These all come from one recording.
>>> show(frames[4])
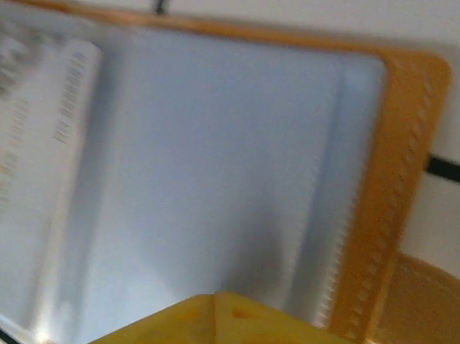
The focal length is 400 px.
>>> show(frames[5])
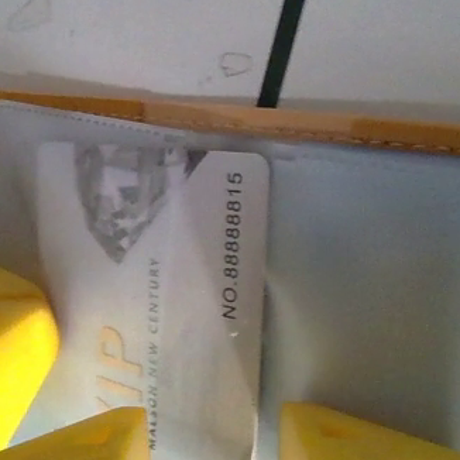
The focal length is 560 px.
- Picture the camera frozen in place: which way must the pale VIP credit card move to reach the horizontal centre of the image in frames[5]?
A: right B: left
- A
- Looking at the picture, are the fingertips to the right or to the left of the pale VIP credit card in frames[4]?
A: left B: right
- B
